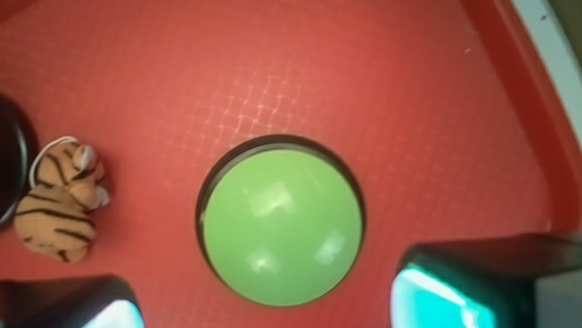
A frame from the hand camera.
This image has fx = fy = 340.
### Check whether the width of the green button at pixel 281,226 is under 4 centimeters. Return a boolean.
false

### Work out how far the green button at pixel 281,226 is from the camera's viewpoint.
14.7 centimeters.

